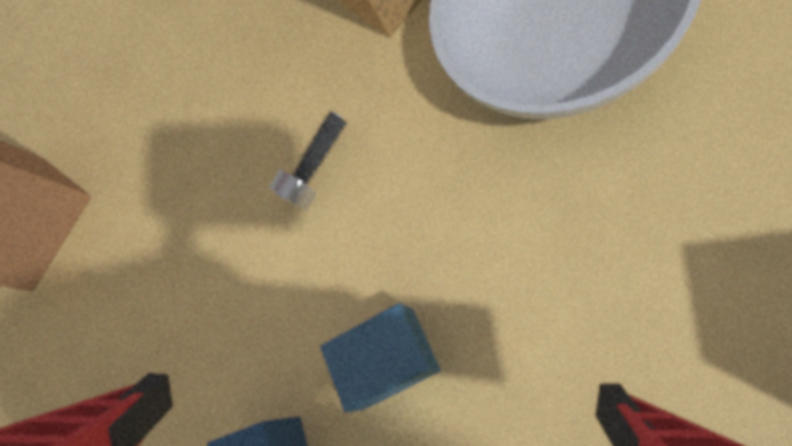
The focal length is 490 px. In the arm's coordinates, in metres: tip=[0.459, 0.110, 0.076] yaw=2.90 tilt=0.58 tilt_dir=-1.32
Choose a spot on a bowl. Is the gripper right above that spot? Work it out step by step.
Bowl: pixel (566, 2)
Spot straight below the gripper: (460, 388)
Error right in the picture: about 0.044 m
Error up in the picture: about 0.154 m
Picture right, in the arm's axes = (cos(yaw), sin(yaw)) = (cos(2.90), sin(2.90)) = (-0.971, 0.239)
Picture up, in the arm's axes = (-sin(yaw), cos(yaw)) = (-0.239, -0.971)
Move = error right * picture right + error up * picture up = 0.044 * (-0.971, 0.239) + 0.154 * (-0.239, -0.971) = (-0.080, -0.139) m
New position = tip + move = (0.459, 0.110) + (-0.080, -0.139) = (0.379, -0.029) m
Length of the move = sqrt((-0.080)^2 + (-0.139)^2) = 0.160 m
Lined up (within 0.02 m)? 0.160 >= 0.02, so no
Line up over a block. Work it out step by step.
Block: pixel (379, 358)
Spot straight below the gripper: (460, 388)
Error right in the picture: about -0.026 m
Error up in the picture: about 0.010 m
Picture right, in the arm's axes = (cos(yaw), sin(yaw)) = (cos(2.90), sin(2.90)) = (-0.971, 0.239)
Picture up, in the arm's axes = (-sin(yaw), cos(yaw)) = (-0.239, -0.971)
Move = error right * picture right + error up * picture up = -0.026 * (-0.971, 0.239) + 0.010 * (-0.239, -0.971) = (0.023, -0.016) m
New position = tip + move = (0.459, 0.110) + (0.023, -0.016) = (0.482, 0.094) m
Length of the move = sqrt(0.023^2 + (-0.016)^2) = 0.028 m
Lined up before the move (within 0.02 m)? 0.028 >= 0.02, so no
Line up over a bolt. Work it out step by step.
Bolt: pixel (308, 163)
Spot straight below the gripper: (460, 388)
Error right in the picture: about -0.065 m
Error up in the picture: about 0.094 m
Picture right, in the arm's axes = (cos(yaw), sin(yaw)) = (cos(2.90), sin(2.90)) = (-0.971, 0.239)
Picture up, in the arm's axes = (-sin(yaw), cos(yaw)) = (-0.239, -0.971)
Move = error right * picture right + error up * picture up = -0.065 * (-0.971, 0.239) + 0.094 * (-0.239, -0.971) = (0.041, -0.107) m
New position = tip + move = (0.459, 0.110) + (0.041, -0.107) = (0.500, 0.003) m
Length of the move = sqrt(0.041^2 + (-0.107)^2) = 0.115 m
Lined up before the move (within 0.02 m)? 0.115 >= 0.02, so no
